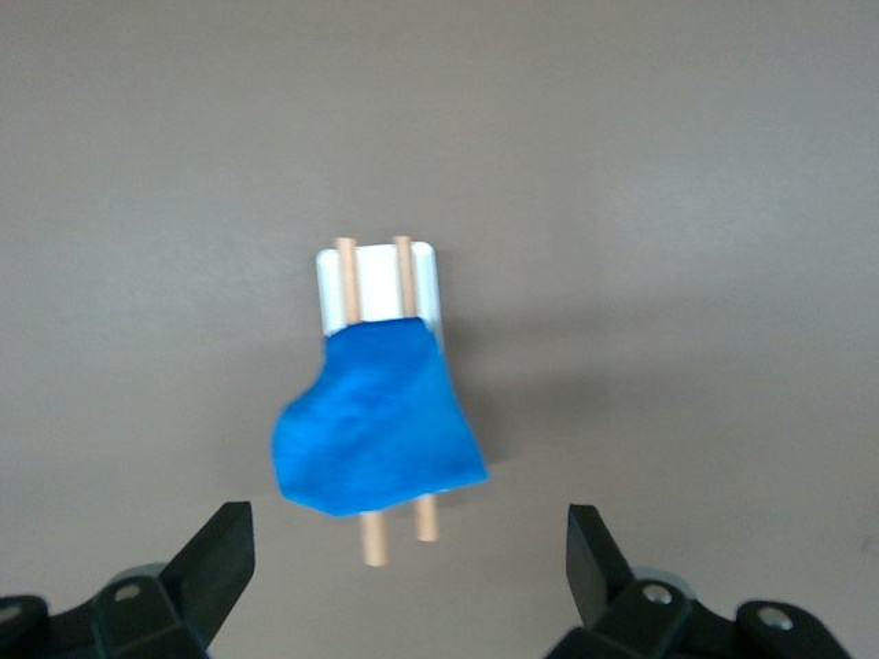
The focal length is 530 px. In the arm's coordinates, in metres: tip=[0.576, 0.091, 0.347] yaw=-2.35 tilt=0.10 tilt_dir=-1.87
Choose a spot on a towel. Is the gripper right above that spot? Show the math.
Towel: at (374, 440)
Where the gripper would land: (402, 412)
Offset right in the picture ≈ -0.020 m
Offset up in the picture ≈ -0.018 m
Picture right, in the arm's axes = (cos(yaw), sin(yaw)) = (cos(-2.35), sin(-2.35)) = (-0.703, -0.711)
Picture up, in the arm's axes = (-sin(yaw), cos(yaw)) = (0.711, -0.703)
Move = offset right * picture right + offset up * picture up = -0.020 * (-0.703, -0.711) + (-0.018) * (0.711, -0.703) = (0.001, 0.027) m
New position = tip + move = (0.576, 0.091) + (0.001, 0.027) = (0.577, 0.118) m
Length of the move = sqrt(0.001^2 + 0.027^2) = 0.027 m
Lined up (within 0.02 m)? 0.027 >= 0.02, so no
